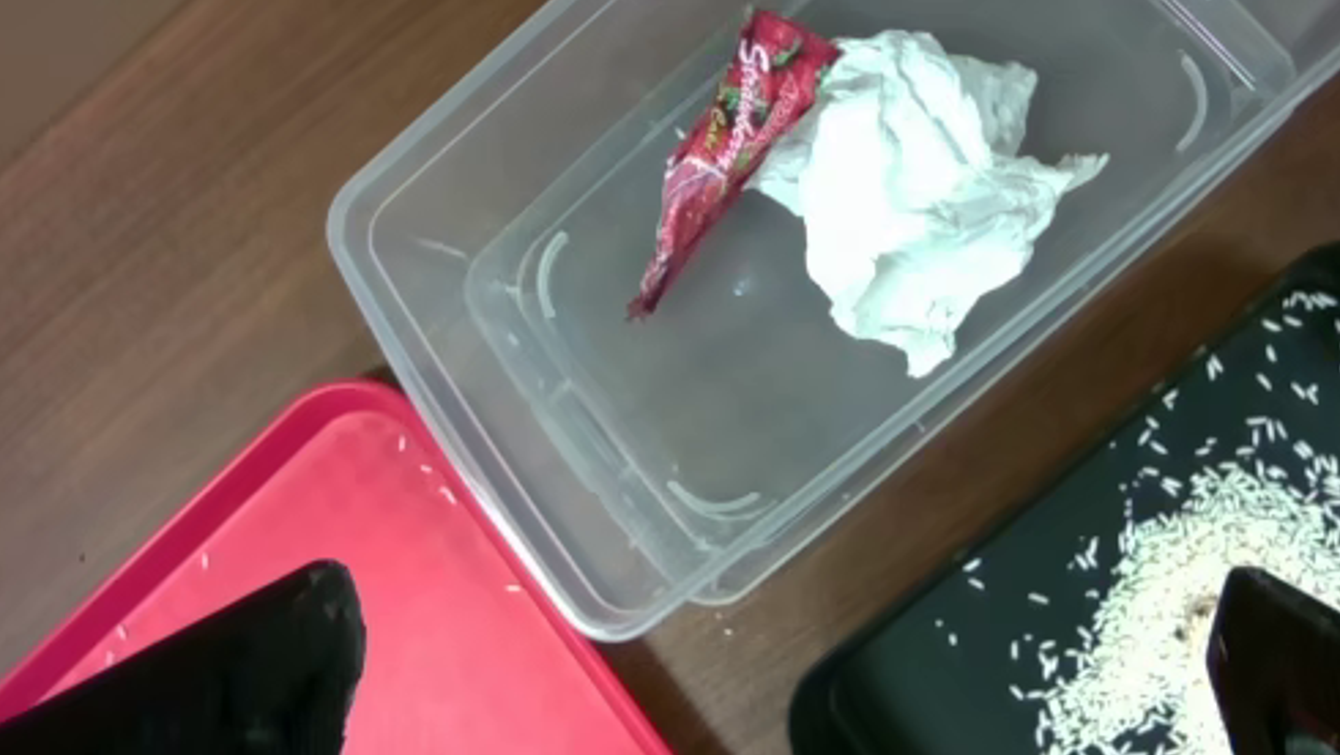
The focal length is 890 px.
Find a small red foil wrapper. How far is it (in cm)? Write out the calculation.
Location: (783, 56)
Edges: (636, 316), (800, 25)
Apparent size = √((800 − 636)² + (316 − 25)²) = 334 px
Actual size ≈ 13.5 cm
Distance = focal length × actual size / apparent size = 890 × 13.5 / 334 = 36.0 cm
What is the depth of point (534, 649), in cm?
36.9
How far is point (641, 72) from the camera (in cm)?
37.4
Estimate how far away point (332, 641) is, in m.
0.089
